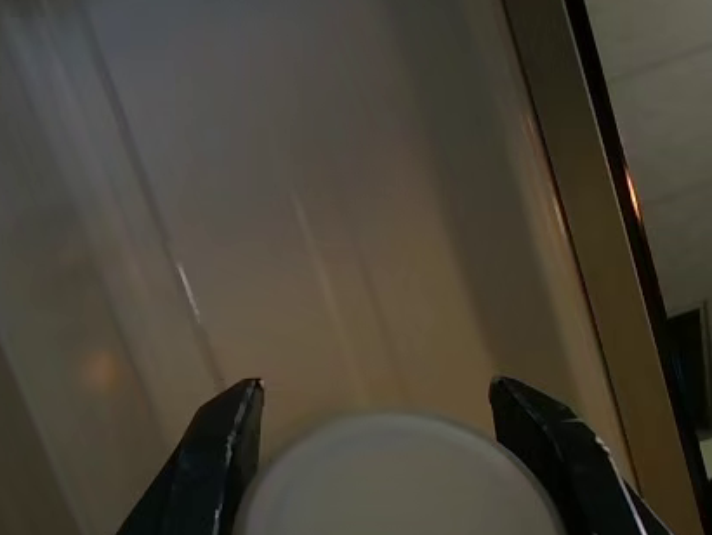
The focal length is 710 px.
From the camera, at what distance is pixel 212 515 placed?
0.072 meters

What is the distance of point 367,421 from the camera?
82 mm

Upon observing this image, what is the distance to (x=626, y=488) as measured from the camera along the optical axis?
0.248ft

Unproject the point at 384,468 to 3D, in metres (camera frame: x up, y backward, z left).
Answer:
(-0.022, -0.076, -0.003)

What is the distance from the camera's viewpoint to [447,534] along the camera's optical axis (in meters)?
0.072

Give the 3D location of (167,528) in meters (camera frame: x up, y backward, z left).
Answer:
(-0.027, -0.070, 0.019)

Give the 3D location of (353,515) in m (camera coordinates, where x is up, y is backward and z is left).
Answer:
(-0.026, -0.072, 0.000)

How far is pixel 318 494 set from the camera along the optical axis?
0.241 ft

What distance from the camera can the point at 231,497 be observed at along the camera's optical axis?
7.7 centimetres

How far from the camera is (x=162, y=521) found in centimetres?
7.1

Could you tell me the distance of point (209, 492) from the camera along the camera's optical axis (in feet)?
0.244

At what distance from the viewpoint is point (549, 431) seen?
8.4 cm
